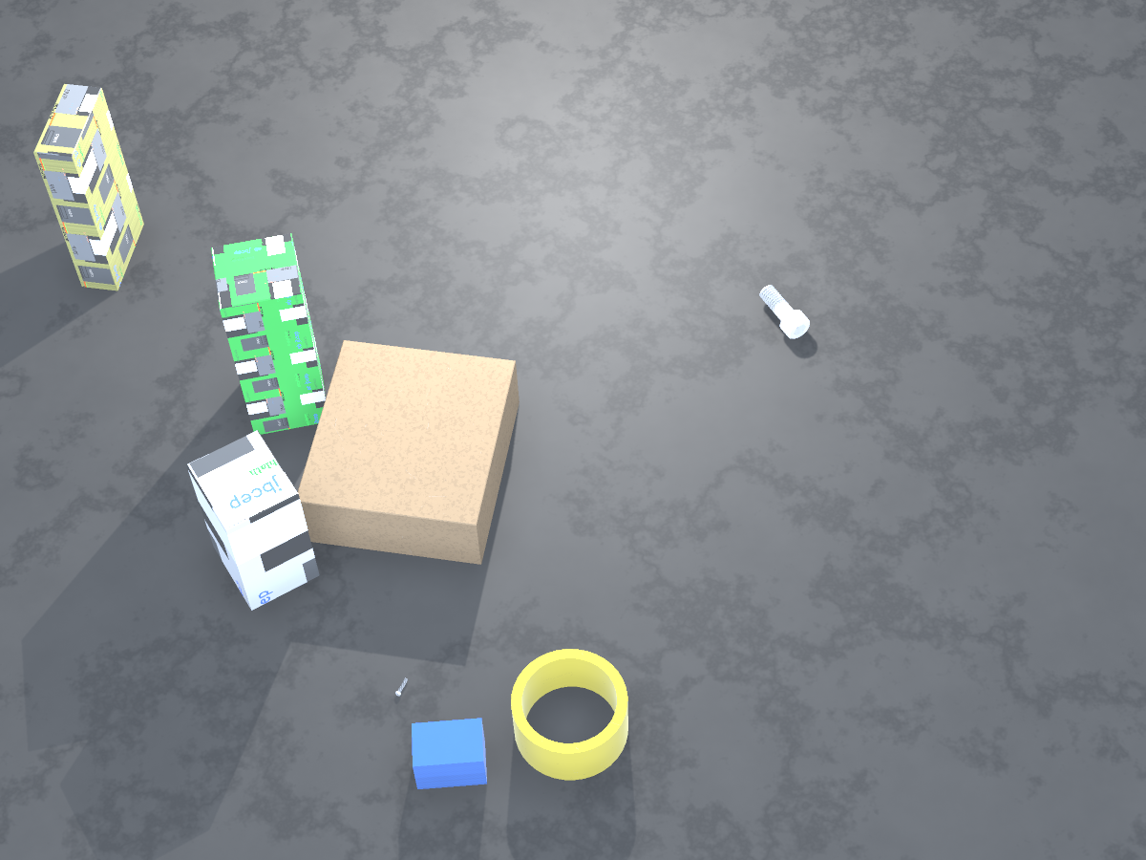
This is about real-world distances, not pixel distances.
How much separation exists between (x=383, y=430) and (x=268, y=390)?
0.114 metres

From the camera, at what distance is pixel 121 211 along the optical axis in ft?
6.245

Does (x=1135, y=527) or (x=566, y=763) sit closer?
(x=566, y=763)

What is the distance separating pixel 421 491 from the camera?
66.86 inches

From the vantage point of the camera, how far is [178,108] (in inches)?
81.06

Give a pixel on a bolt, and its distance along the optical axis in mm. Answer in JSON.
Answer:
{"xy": [785, 312], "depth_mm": 1854}

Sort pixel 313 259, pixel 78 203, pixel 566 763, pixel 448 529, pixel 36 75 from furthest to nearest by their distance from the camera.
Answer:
pixel 36 75
pixel 313 259
pixel 78 203
pixel 448 529
pixel 566 763

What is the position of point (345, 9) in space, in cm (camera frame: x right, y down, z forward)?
(-24.3, -44.9, 213.7)

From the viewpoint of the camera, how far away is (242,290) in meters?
1.676

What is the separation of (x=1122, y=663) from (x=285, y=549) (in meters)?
0.701

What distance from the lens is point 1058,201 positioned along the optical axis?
194.9cm

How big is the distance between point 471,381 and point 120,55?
2.046 feet

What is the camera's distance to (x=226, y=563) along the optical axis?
171.3 cm

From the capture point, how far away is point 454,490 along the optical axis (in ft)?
5.570

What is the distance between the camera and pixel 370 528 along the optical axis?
1712 millimetres

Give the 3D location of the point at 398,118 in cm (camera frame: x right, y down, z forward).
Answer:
(-17.8, -31.7, 204.0)

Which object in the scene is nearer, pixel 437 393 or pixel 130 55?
pixel 437 393

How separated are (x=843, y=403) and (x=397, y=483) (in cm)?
41.6
